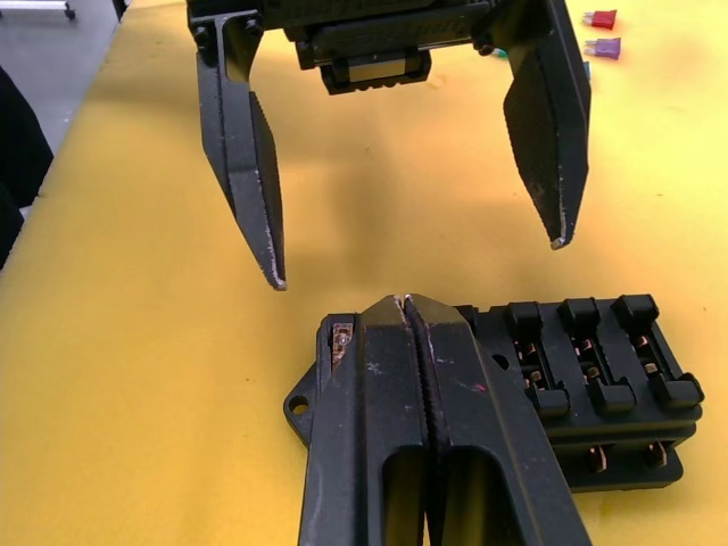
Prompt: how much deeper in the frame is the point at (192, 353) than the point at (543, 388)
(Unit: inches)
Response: 1.0 inches

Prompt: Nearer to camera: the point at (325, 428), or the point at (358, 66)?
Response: The point at (325, 428)

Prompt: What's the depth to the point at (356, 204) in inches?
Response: 7.1 inches

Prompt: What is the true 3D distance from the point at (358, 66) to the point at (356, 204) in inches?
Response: 2.2 inches

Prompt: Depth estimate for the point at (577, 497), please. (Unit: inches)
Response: 4.6 inches

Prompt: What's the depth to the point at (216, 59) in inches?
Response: 4.6 inches

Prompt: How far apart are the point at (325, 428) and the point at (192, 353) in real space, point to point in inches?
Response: 3.7 inches

